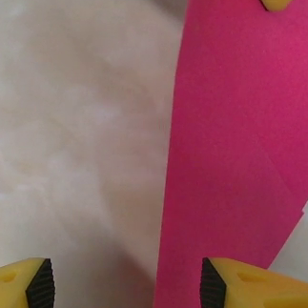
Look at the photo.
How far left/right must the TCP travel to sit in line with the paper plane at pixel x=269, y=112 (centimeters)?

4.5 cm to the right

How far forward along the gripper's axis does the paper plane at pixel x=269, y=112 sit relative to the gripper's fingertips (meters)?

around 0.042 m

